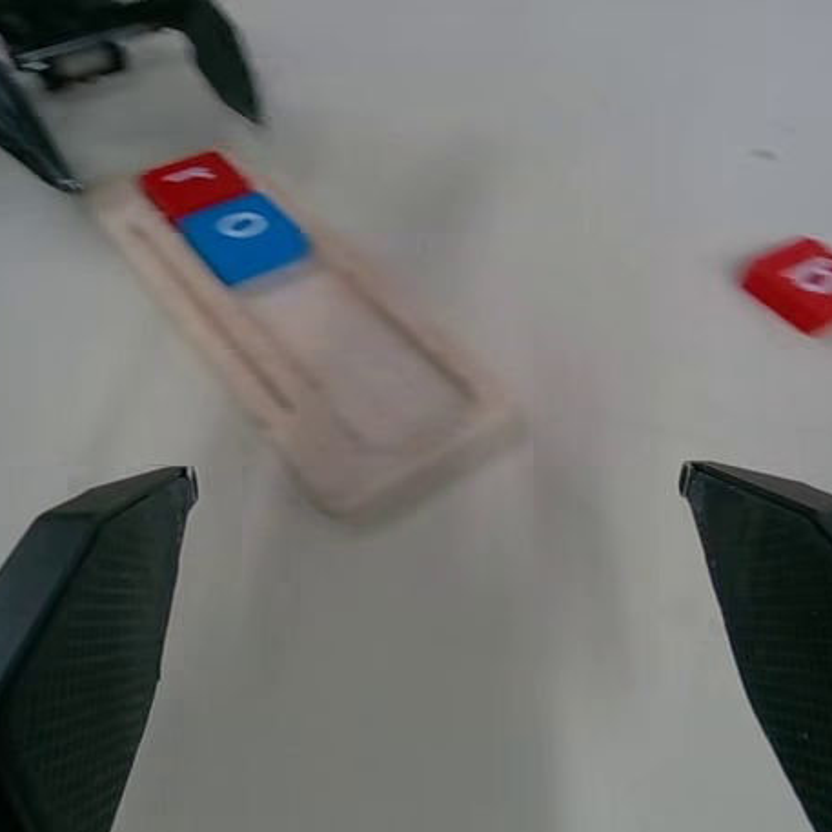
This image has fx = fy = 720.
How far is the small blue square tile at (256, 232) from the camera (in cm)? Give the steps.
Actual size ≈ 3.3 cm
Edges: (201, 254), (291, 219)
Size in pixels = √((291 - 201)² + (254 - 219)²) = 97 px
Distance = focal length × actual size / size in pixels = 720 × 3.3 / 97 = 24.5 cm
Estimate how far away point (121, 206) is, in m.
0.260
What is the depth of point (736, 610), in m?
0.091
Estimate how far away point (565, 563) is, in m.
0.177
